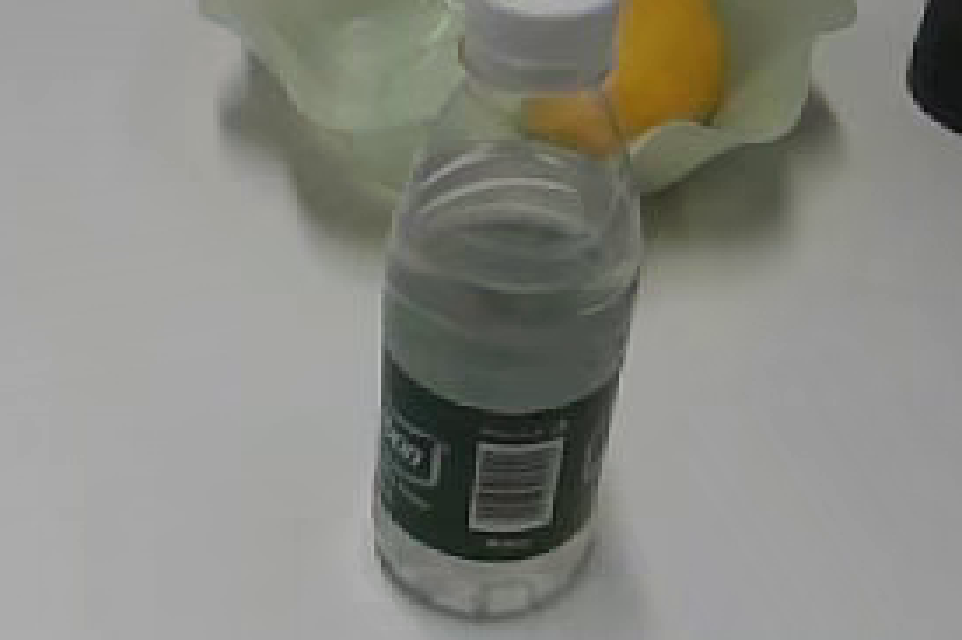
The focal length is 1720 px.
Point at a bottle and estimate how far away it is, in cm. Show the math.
Position in the image: (515, 243)
Edge pixels: (391, 258), (629, 297)
Apparent size = √((629 - 391)² + (297 - 258)²) = 241 px
Physical size ≈ 5.4 cm
Depth = focal length · physical size / apparent size = 1720 · 5.4 / 241 = 38.5 cm
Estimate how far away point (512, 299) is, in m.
0.38
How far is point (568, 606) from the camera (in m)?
0.45
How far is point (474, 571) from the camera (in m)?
0.43
